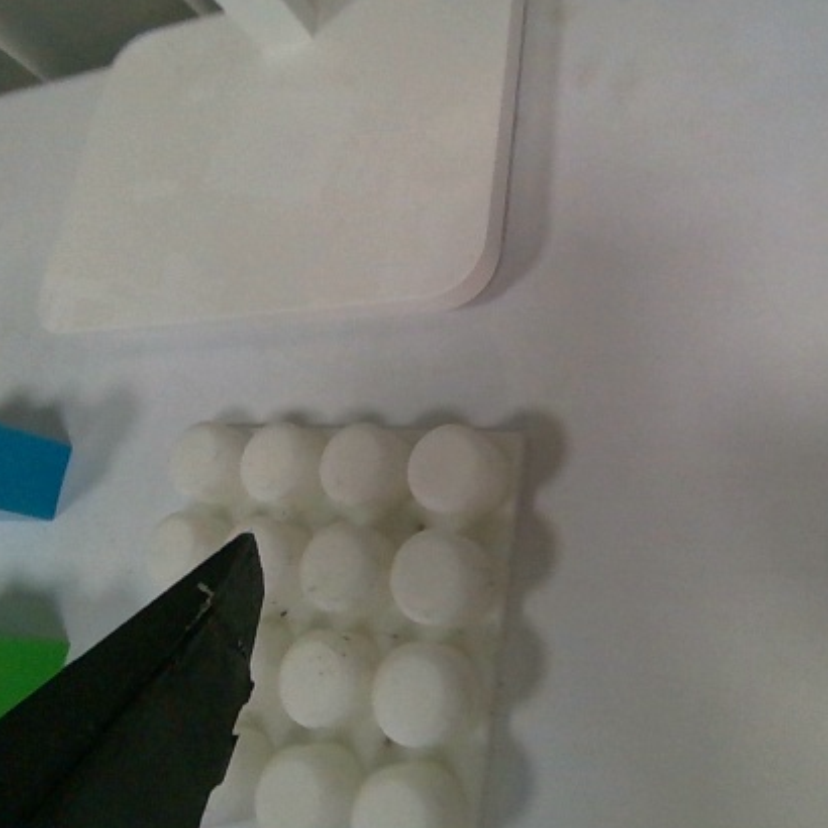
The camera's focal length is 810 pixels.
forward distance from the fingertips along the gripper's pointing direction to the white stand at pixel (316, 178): 22.5 centimeters
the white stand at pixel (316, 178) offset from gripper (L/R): left 8.2 centimeters
